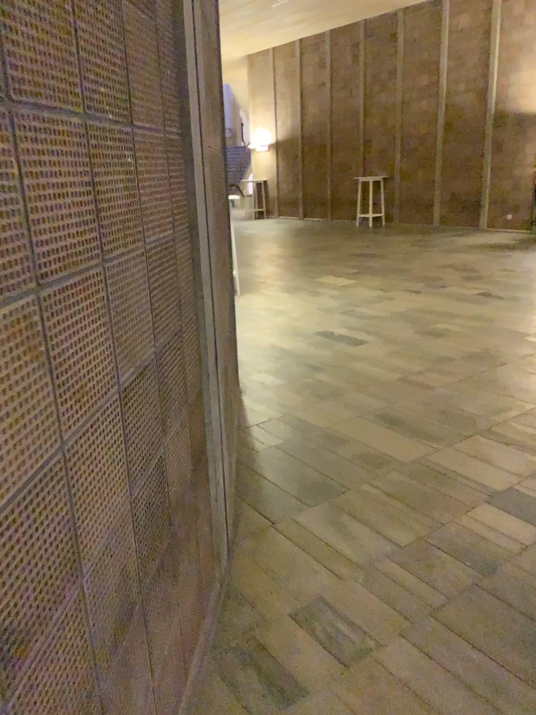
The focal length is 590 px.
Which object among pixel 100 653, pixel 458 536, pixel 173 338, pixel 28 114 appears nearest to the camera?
pixel 28 114

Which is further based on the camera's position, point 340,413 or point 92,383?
point 340,413

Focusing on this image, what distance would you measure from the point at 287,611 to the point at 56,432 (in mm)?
1439

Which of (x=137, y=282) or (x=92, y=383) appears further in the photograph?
(x=137, y=282)

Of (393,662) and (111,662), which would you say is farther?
(393,662)

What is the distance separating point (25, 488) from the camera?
0.83m

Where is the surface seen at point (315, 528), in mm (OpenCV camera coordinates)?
(208, 762, 2535)

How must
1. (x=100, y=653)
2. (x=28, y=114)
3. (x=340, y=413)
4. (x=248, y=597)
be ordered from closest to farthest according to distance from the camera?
(x=28, y=114) < (x=100, y=653) < (x=248, y=597) < (x=340, y=413)

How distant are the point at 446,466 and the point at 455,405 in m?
0.84

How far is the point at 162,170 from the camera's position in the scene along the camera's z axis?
4.79 feet

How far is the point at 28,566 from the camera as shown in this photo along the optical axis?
2.74 feet

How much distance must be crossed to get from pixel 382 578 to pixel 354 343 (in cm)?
293

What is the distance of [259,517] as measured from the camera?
8.61 ft

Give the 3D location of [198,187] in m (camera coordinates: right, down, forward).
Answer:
(-0.20, -0.48, 1.75)

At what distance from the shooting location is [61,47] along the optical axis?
0.95 meters

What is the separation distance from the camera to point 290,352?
480 cm

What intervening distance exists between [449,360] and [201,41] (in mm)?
3360

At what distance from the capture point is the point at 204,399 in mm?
1938

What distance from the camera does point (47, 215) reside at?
0.90m

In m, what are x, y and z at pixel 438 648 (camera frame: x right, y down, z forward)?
(0.55, 0.95, 1.88)

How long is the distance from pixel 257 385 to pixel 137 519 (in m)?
2.86

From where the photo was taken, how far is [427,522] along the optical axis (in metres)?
2.54

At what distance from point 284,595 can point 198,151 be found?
1.55 metres
